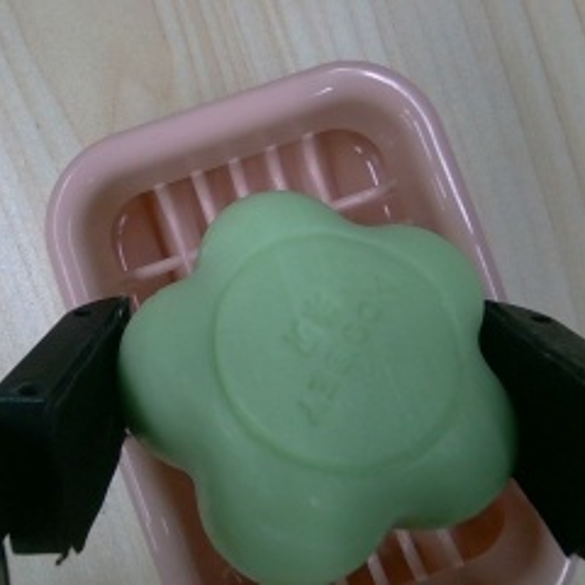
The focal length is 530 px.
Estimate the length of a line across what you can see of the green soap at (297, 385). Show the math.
True span ≈ 5.5 cm
Opposite edges: (156, 452), (480, 300)
Span in pixels = √((480 − 156)² + (452 − 300)²) = 358 px
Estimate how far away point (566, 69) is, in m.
0.142
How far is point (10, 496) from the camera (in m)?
0.068
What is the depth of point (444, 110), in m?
0.141
